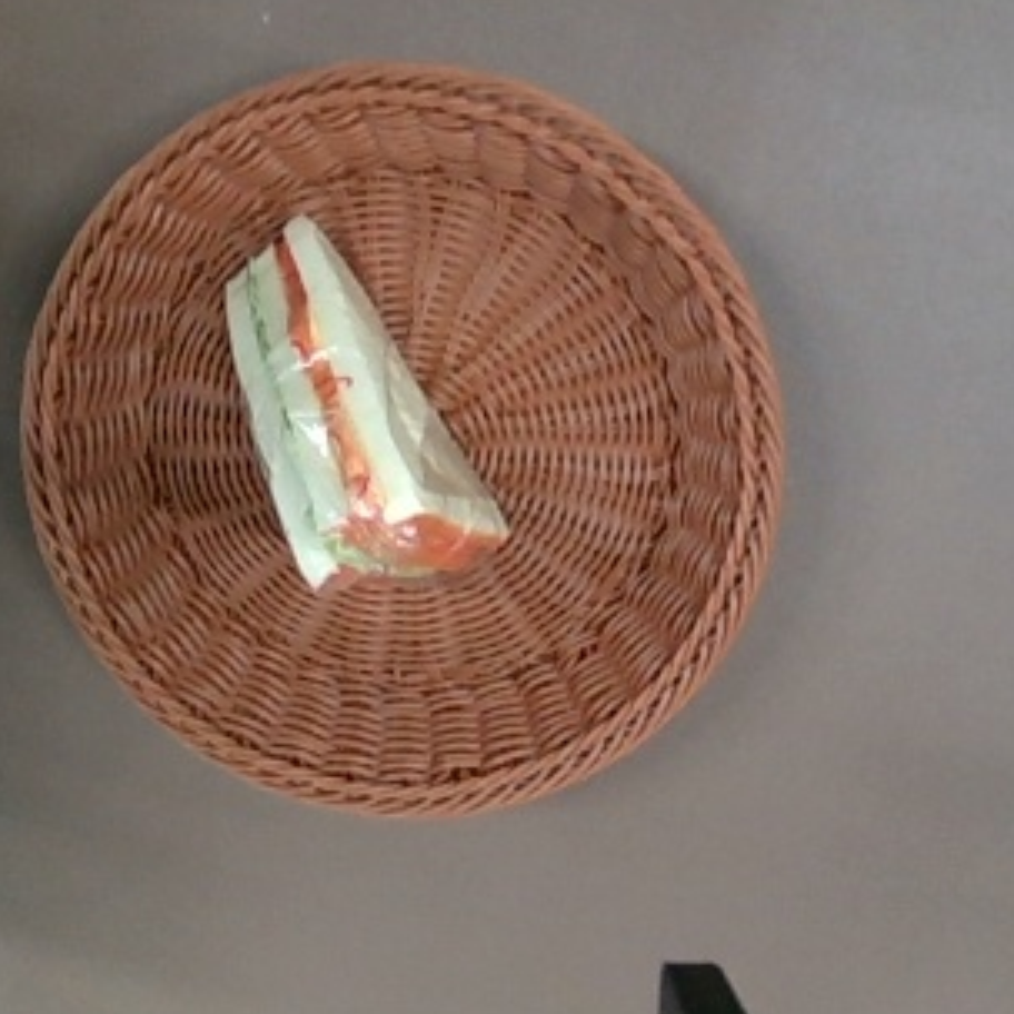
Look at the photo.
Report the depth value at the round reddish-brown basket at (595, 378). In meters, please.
0.528m from the camera.
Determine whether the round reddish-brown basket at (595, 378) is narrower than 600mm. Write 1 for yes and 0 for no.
1
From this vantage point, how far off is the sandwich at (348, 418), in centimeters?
Roughly 44.6cm from the viewpoint.
